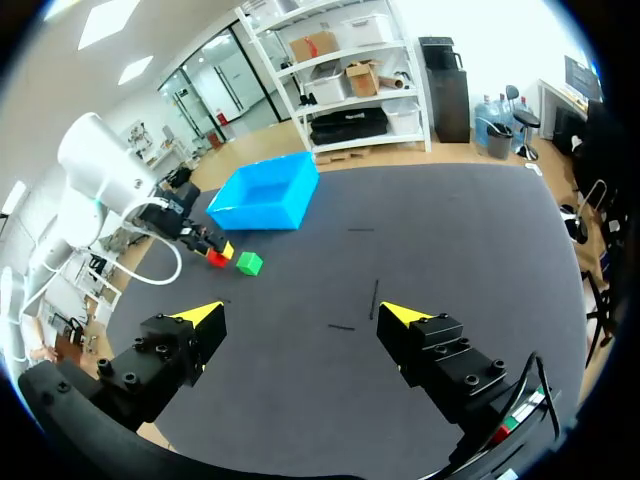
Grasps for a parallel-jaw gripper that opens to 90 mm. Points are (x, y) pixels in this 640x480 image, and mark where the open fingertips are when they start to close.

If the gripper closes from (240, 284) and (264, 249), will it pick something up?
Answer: Yes

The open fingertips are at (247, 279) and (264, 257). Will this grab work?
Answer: Yes

